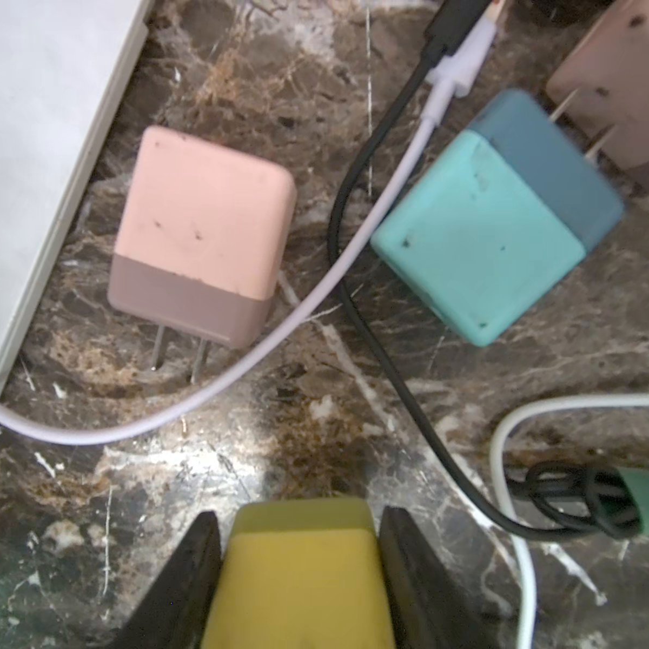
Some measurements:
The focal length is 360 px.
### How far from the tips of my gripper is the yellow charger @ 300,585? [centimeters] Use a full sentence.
Measured at the fingertips, my distance to the yellow charger @ 300,585 is 1.8 centimeters.

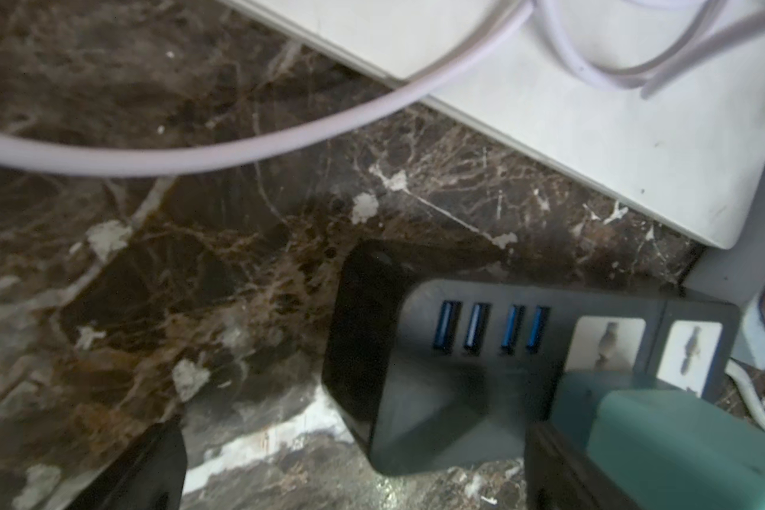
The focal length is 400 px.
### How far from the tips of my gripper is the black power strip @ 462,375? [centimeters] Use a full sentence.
Measured at the fingertips, my distance to the black power strip @ 462,375 is 3.1 centimeters.

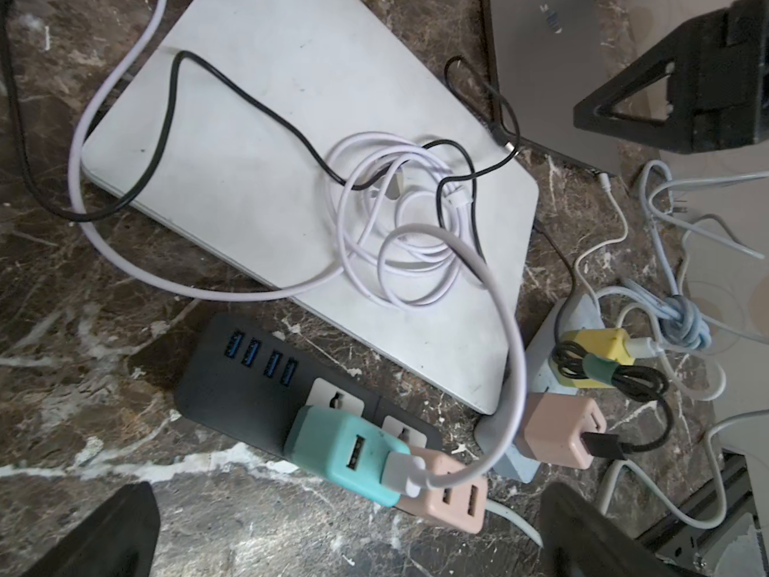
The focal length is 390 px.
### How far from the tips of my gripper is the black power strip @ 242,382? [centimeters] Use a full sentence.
Measured at the fingertips, my distance to the black power strip @ 242,382 is 10.4 centimeters.

